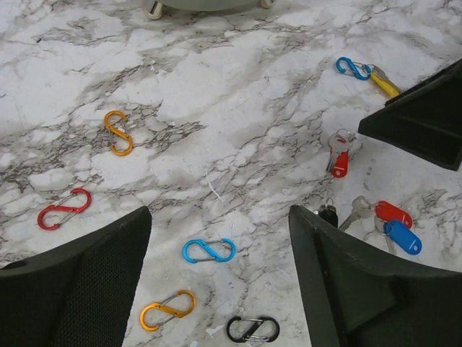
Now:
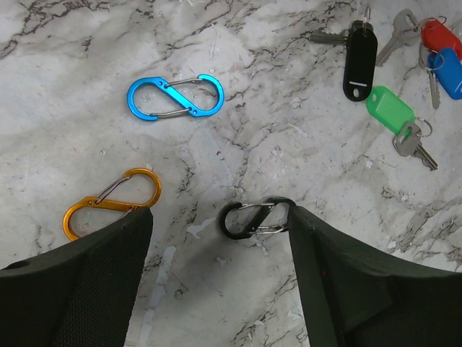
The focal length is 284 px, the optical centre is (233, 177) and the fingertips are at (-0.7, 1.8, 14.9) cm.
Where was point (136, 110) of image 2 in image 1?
[186, 256]
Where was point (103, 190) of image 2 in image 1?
[164, 300]
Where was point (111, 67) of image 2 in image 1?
[178, 233]
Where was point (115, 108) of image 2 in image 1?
[176, 254]
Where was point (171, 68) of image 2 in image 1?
[208, 233]
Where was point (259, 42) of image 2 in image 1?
[259, 219]
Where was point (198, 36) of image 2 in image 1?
[224, 217]
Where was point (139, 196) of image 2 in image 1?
[182, 306]
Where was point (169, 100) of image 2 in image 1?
[204, 251]
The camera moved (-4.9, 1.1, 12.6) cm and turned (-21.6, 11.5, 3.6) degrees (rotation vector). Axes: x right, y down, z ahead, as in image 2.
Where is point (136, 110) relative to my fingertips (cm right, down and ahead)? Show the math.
Match in image 1: (186, 256)
Lens distortion: small
Without the rotation = (186, 256) rotated by (21.6, -11.5, -3.6) degrees = (129, 153)
Shift in y = 153 - 110 = 43 px
Pixels from centre = 153 - 177 = -24 px
Depth = (focal length · move down - pixels from centre · move ahead) / shift = (284 · 1.1 - (-24) · 12.6) / 43 = (312.4 - (-302.4)) / 43 = 614.8 / 43 = 14.3 cm
Right of the camera = (x - centre x) · depth / focal length = (136 - 233) · 14.3 / 284 = -4.9 cm
Down from the camera = (y - centre y) · depth / focal length = (110 - 177) · 14.3 / 284 = -3.4 cm
From the fingertips = (right, down, depth) - fingertips = (-4.9, -3.4, 14.3) - (-0.7, 1.8, 14.9) = (-4.2, -5.2, -0.6) cm
Between the fingers? no
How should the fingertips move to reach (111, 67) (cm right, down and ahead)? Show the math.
Match in image 1: (178, 233)
Lens distortion: small
Without the rotation = (178, 233) rotated by (21.6, -11.5, -3.6) degrees = (116, 130)
Shift in y = 130 - 67 = 63 px
Pixels from centre = 130 - 177 = -47 px
Depth = (focal length · move down - pixels from centre · move ahead) / shift = (284 · 1.1 - (-47) · 12.6) / 63 = (312.4 - (-592.2)) / 63 = 904.6 / 63 = 14.4 cm
Right of the camera = (x - centre x) · depth / focal length = (111 - 233) · 14.4 / 284 = -6.2 cm
Down from the camera = (y - centre y) · depth / focal length = (67 - 177) · 14.4 / 284 = -5.6 cm
From the fingertips = (right, down, depth) - fingertips = (-6.2, -5.6, 14.4) - (-0.7, 1.8, 14.9) = (-5.5, -7.4, -0.5) cm
Between the fingers? no
